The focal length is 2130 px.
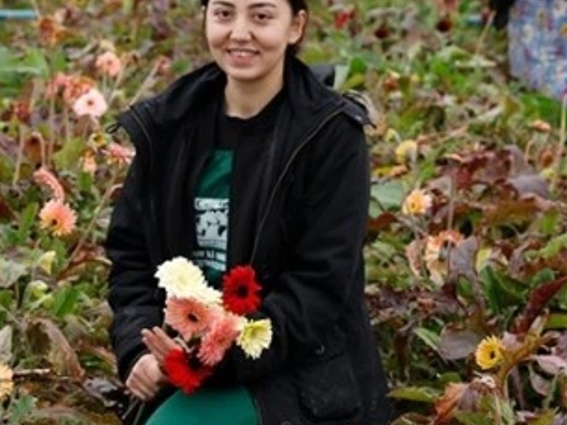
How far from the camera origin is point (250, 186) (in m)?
3.92

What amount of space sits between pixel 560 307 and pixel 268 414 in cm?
93

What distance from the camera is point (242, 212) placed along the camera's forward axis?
12.8ft

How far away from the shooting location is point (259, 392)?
3866 mm

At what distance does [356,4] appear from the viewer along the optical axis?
8.90 m

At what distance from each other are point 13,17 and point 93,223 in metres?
5.49

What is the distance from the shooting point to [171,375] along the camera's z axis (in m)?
3.74

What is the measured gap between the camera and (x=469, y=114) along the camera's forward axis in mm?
7007

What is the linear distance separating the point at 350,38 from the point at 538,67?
0.79 metres

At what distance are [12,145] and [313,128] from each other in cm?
183

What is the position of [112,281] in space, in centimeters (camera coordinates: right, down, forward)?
(-33, 13, 405)

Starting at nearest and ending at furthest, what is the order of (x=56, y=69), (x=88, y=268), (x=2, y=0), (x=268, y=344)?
(x=268, y=344), (x=88, y=268), (x=56, y=69), (x=2, y=0)

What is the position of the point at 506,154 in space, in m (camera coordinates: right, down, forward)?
(0.60, -0.16, 5.74)

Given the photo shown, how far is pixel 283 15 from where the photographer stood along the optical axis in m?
3.89

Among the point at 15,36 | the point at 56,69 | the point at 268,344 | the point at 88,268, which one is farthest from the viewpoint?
the point at 15,36

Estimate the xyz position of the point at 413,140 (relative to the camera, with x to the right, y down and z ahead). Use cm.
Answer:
(38, -21, 614)

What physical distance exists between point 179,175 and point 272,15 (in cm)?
35

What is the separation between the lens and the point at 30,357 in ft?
13.7

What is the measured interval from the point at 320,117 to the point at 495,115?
291 centimetres

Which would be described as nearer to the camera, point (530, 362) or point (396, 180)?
point (530, 362)

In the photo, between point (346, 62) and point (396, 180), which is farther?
point (346, 62)

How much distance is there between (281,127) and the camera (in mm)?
3914
